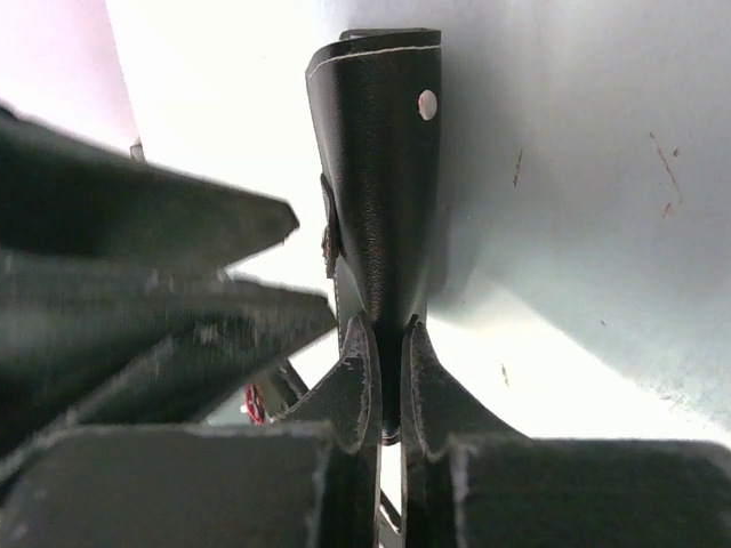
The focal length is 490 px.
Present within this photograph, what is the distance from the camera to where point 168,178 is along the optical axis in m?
0.143

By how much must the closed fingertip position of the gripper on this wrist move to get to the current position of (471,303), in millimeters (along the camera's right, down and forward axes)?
(27, -7, 16)

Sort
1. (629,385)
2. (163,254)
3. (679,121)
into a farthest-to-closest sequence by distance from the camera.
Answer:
1. (163,254)
2. (629,385)
3. (679,121)

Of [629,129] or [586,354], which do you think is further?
[586,354]

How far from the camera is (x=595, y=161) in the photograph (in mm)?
109

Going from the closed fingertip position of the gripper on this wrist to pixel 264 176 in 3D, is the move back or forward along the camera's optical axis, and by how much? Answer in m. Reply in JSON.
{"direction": "forward", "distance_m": 0.135}

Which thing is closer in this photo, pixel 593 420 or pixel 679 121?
pixel 679 121

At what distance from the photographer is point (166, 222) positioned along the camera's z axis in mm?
150

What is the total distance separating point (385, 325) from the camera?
0.129 metres

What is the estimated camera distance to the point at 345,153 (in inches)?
4.71

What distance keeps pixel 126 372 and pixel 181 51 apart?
285 mm

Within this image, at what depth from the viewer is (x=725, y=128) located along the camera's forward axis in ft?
0.278

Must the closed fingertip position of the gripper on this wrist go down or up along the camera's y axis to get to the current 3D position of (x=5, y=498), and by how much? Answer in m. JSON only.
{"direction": "down", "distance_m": 0.029}

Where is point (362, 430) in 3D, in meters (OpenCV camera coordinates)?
(0.000, 0.023, 0.071)

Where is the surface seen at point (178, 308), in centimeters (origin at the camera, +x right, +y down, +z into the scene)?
(-3.9, 0.7, 10.7)

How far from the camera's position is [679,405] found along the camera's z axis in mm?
112

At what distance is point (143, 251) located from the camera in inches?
6.05

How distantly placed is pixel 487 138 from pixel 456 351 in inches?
3.24

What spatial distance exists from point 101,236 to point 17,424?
5.9 cm

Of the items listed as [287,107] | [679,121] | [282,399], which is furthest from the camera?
[282,399]

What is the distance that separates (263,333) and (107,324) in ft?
0.108

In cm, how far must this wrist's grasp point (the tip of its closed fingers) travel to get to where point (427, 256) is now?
2.9

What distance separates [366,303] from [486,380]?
0.222ft

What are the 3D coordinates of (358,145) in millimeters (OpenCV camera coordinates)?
(-2, -30, 117)

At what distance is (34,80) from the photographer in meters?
0.514

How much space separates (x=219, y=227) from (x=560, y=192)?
10.1cm

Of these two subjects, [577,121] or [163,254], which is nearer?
[577,121]
